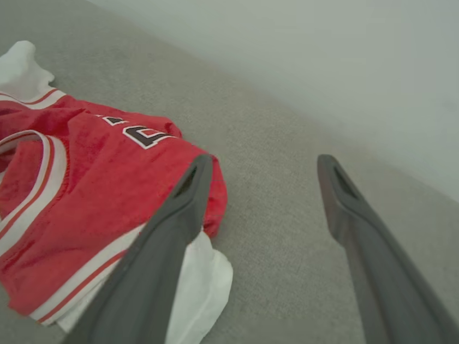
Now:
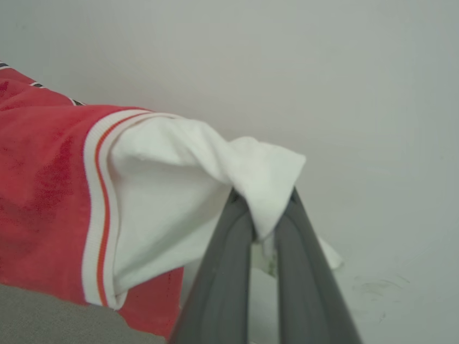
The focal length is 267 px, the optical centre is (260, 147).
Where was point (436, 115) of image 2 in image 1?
out of view
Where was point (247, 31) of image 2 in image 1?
out of view
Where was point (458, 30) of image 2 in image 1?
out of view
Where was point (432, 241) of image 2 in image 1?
out of view
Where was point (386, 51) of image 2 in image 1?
out of view
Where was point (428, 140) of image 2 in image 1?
out of view
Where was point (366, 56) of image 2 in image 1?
out of view
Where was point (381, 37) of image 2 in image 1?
out of view
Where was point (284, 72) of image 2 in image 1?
out of view
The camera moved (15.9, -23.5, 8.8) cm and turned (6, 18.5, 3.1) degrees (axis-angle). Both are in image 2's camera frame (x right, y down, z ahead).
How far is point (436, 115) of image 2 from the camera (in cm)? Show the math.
In image 1: out of view, so can't triangulate
Depth: about 33.8 cm
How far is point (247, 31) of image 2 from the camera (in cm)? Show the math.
In image 1: out of view, so can't triangulate
Depth: about 32.9 cm
